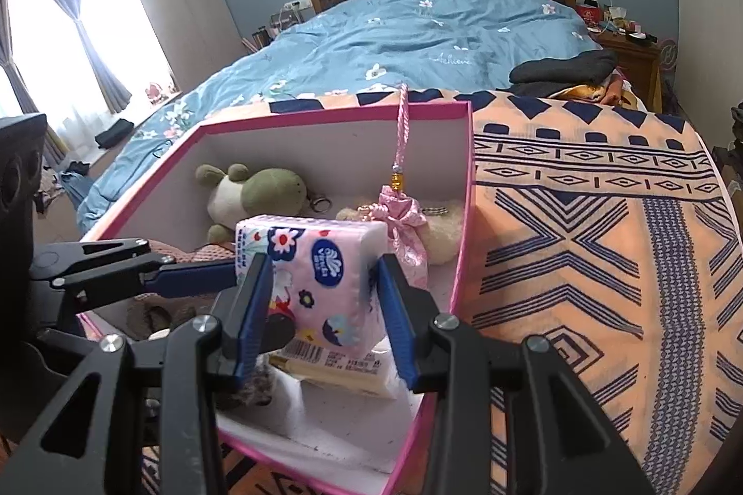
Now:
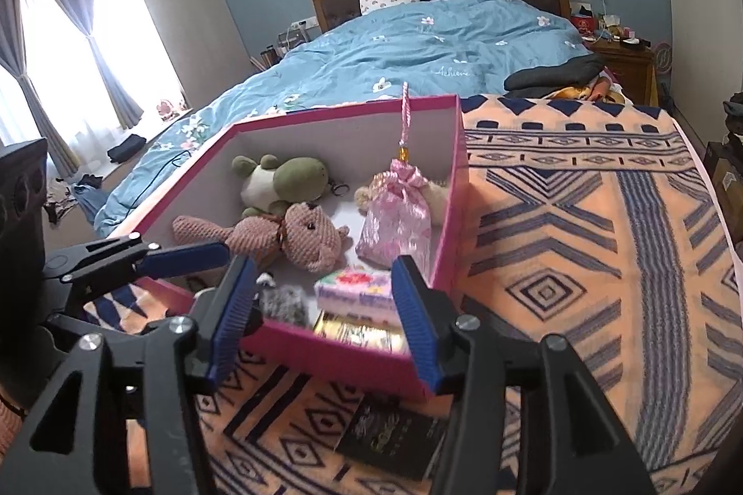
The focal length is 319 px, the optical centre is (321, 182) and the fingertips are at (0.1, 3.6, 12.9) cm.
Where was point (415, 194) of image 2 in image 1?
[410, 235]
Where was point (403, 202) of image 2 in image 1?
[394, 244]
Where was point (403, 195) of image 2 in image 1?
[394, 236]
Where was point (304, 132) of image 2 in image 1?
[280, 137]
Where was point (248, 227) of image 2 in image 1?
[210, 255]
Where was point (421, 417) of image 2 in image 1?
out of view
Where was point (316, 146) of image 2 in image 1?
[295, 154]
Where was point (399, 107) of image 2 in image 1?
[395, 116]
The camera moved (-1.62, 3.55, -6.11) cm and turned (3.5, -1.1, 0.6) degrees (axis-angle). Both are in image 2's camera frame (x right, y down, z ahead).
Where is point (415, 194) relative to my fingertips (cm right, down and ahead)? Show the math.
Same point in image 1: (410, 235)
Lens distortion: small
Without the rotation = (410, 235) rotated by (-3.5, 1.1, -0.6) degrees = (418, 255)
Parallax in y = 255 − 194 = 61 px
Pixels from centre = 255 − 182 = 73 px
Depth = (focal length × move down − pixels from centre × move ahead) / parallax = (319 × 3.55 − 73 × (-6.11)) / 61 = (1132.45 − (-446.03)) / 61 = 1578.48 / 61 = 25.9 cm
Right of the camera ≈ 7.9 cm
Down from the camera ≈ 1.0 cm
From the fingertips = (right, down, depth) − fingertips = (7.9, 1.0, 25.9) − (0.1, 3.6, 12.9) = (7.8, -2.6, 13.0) cm
Is that point where the fingertips would close? no
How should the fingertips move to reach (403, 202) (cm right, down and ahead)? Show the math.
Same point in image 1: (394, 244)
Lens distortion: small
Without the rotation = (394, 244) rotated by (-3.5, 1.1, -0.6) degrees = (402, 264)
Parallax in y = 264 − 202 = 62 px
Pixels from centre = 264 − 182 = 82 px
Depth = (focal length × move down − pixels from centre × move ahead) / parallax = (319 × 3.55 − 82 × (-6.11)) / 62 = (1132.45 − (-501.02)) / 62 = 1633.47 / 62 = 26.3 cm
Right of the camera = (x − centre x) × depth / focal length = (403 − 321) × 26.3 / 319 = 6.8 cm
Down from the camera = (y − centre y) × depth / focal length = (202 − 182) × 26.3 / 319 = 1.6 cm
From the fingertips = (right, down, depth) − fingertips = (6.8, 1.6, 26.3) − (0.1, 3.6, 12.9) = (6.7, -2.0, 13.4) cm
Is that point where the fingertips would close? no
